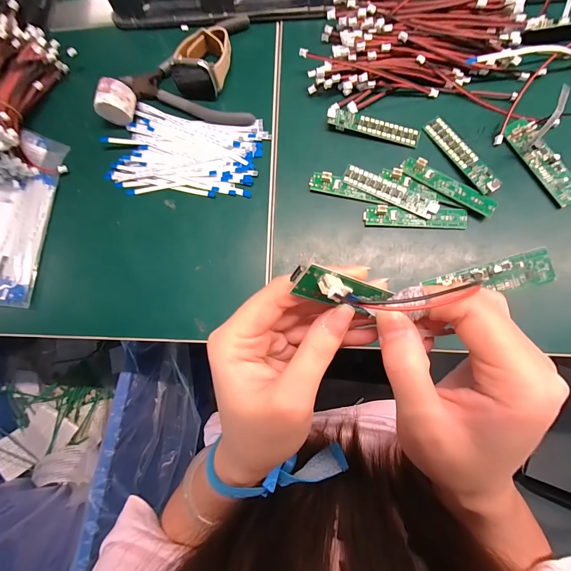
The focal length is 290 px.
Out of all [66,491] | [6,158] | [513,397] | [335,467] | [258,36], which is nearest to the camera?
[513,397]

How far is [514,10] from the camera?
0.824 feet

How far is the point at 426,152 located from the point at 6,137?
1.229ft

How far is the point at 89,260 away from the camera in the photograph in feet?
0.95

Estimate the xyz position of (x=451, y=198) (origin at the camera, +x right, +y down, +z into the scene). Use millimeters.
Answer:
(141, -74, 250)

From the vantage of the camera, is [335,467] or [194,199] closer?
[335,467]

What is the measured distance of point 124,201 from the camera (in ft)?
0.96

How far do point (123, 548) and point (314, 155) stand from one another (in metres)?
0.37

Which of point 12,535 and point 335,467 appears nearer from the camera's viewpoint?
point 335,467

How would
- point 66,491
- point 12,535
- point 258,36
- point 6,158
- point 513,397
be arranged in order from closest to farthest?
point 513,397
point 6,158
point 258,36
point 12,535
point 66,491

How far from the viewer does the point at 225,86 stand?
30.2cm

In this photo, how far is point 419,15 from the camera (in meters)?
0.26

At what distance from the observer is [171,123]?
299 millimetres

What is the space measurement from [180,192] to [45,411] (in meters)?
0.59

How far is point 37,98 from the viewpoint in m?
0.31

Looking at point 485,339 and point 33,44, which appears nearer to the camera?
point 485,339

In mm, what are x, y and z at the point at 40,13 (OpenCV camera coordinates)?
(-277, -306, 331)

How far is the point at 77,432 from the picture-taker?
58.8 cm

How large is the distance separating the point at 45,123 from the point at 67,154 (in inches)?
1.81

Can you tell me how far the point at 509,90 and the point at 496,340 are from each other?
0.27 meters

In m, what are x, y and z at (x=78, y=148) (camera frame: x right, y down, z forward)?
(-0.218, -0.145, 0.310)

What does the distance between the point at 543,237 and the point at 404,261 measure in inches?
4.44

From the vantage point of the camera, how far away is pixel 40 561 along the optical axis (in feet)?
1.41
